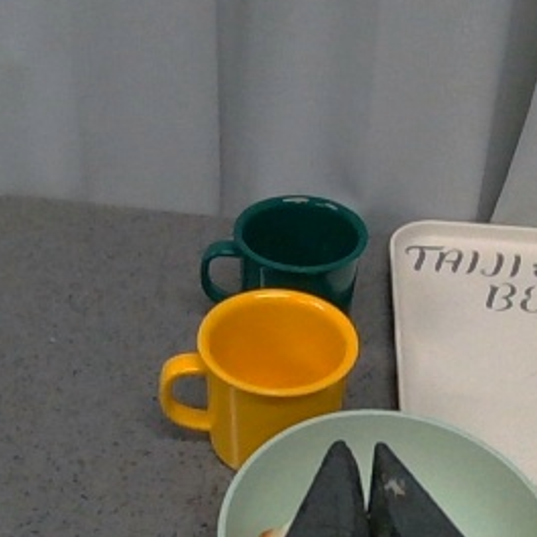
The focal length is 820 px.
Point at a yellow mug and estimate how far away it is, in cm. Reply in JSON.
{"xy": [277, 352], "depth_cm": 41.0}
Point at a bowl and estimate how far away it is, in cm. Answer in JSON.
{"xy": [474, 485], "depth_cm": 35.0}
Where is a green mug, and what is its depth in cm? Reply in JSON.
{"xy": [295, 241], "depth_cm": 48.9}
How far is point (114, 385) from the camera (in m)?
0.454
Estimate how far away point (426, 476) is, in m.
0.361
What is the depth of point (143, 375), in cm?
46.1
